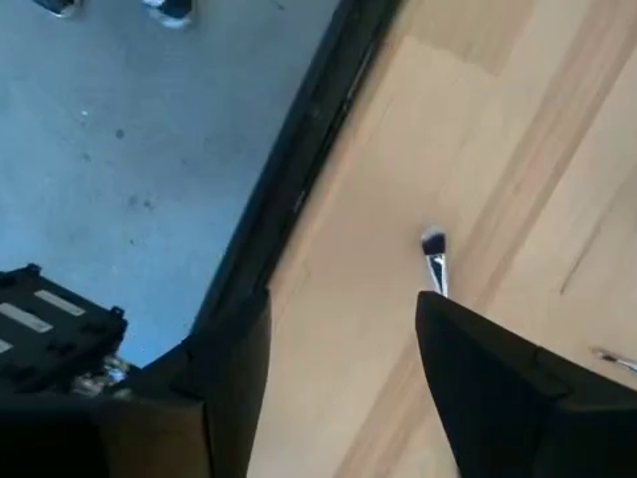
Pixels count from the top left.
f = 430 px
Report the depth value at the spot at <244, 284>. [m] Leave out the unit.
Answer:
0.214
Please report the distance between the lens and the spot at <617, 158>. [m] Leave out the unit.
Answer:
0.194
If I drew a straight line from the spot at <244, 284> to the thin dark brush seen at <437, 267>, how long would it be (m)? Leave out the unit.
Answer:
0.094
